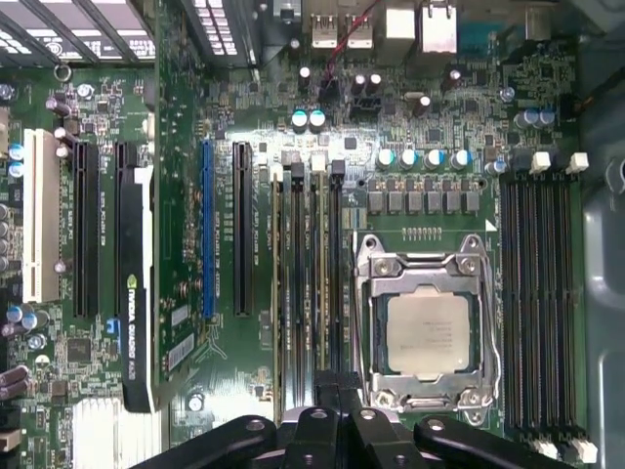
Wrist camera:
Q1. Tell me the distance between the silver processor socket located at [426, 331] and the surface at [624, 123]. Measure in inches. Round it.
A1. I'd say 6 in.

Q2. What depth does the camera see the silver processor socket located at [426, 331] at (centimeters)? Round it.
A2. Roughly 20 cm.

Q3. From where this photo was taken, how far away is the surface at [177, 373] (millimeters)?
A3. I'd estimate 163 mm.

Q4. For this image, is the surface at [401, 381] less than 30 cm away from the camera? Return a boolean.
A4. true

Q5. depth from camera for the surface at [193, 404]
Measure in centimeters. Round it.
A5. 20 cm from the camera.

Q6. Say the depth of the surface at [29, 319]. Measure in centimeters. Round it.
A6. 19 cm from the camera.

